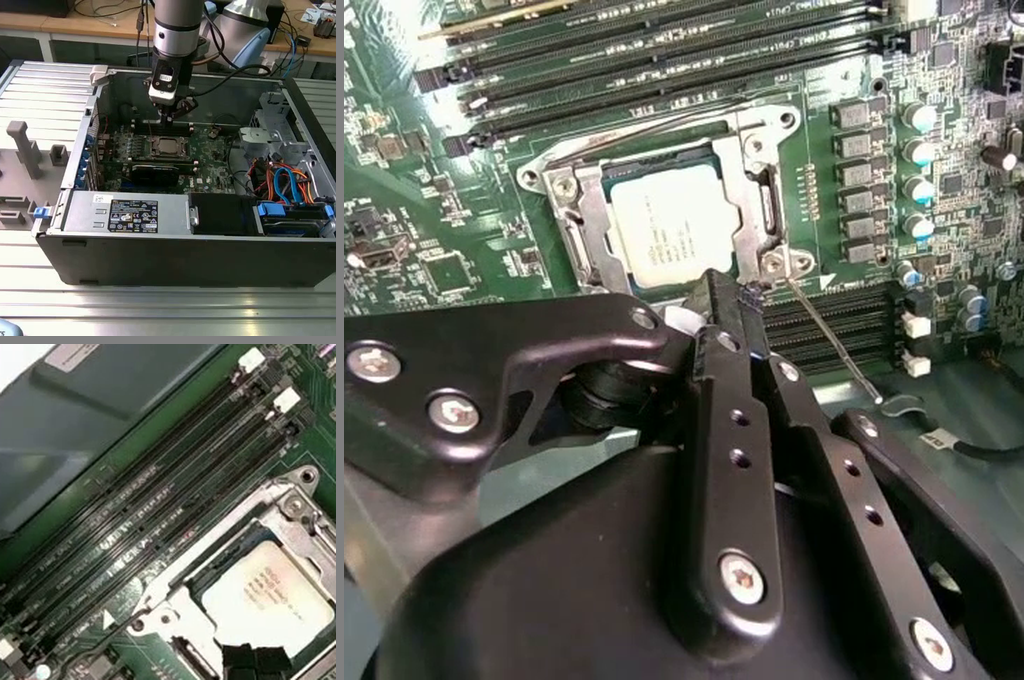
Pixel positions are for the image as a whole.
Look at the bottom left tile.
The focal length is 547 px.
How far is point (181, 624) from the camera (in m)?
0.224
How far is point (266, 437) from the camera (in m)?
0.225
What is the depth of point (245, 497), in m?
0.227
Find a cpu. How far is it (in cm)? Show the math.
Position in the image: (267, 593)
Endpoints: (229, 569), (299, 653)
Size in the image = √((299 - 229)² + (653 - 569)²) = 109 px
Physical size ≈ 4.3 cm
Depth = focal length × physical size / size in the image = 547 × 4.3 / 109 = 21.6 cm
